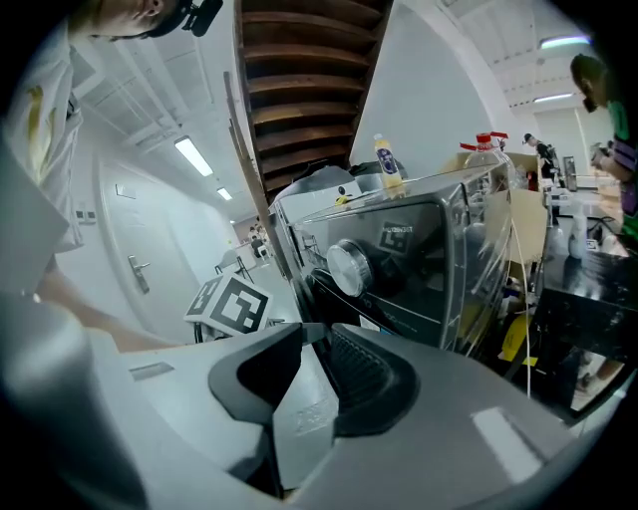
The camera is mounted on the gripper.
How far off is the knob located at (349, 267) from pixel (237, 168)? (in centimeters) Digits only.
386
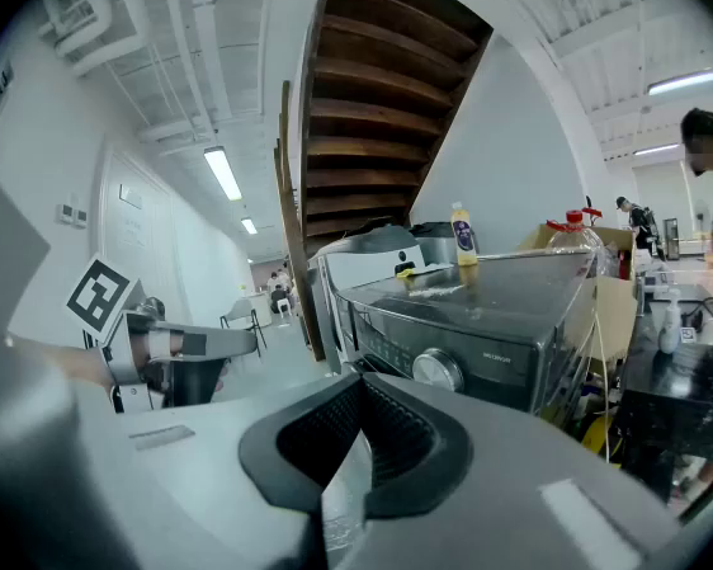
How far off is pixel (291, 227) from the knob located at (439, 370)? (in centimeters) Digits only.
187
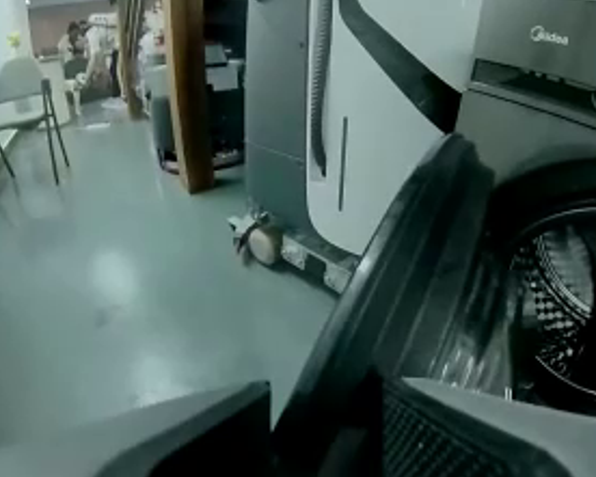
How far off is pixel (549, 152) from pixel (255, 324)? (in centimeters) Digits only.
85
